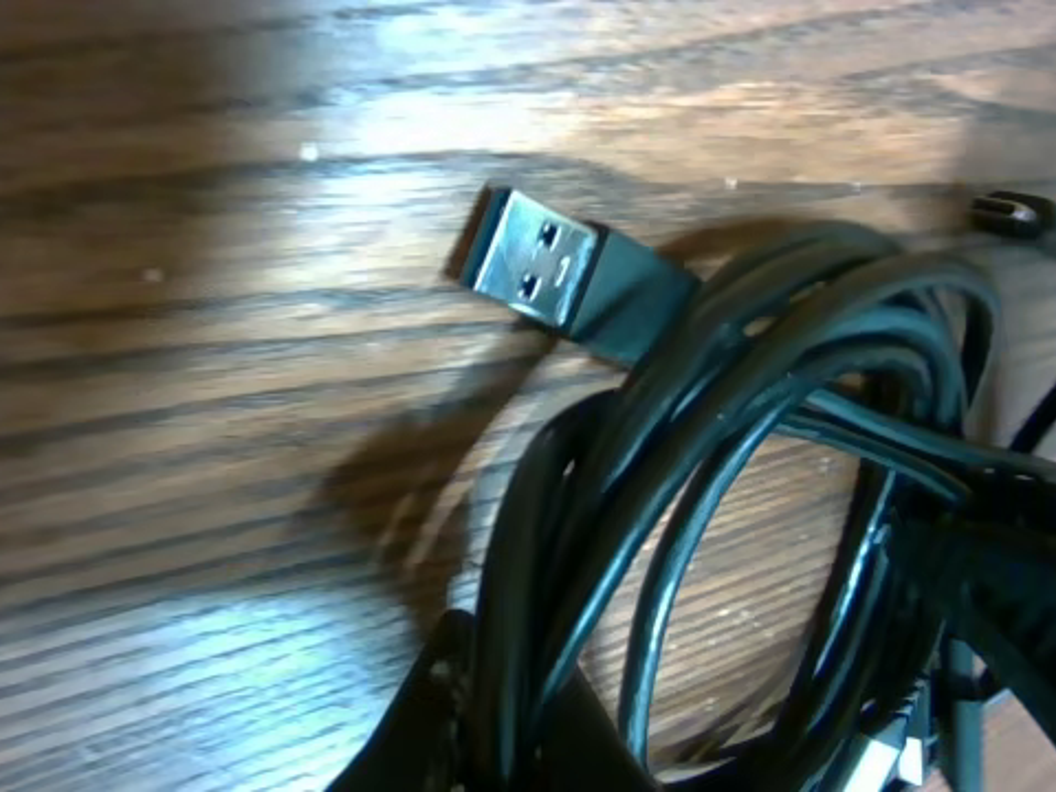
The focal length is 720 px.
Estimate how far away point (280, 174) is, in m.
0.071
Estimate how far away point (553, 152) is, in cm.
8.2
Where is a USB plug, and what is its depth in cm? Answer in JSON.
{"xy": [555, 265], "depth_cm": 8.6}
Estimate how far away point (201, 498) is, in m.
0.082
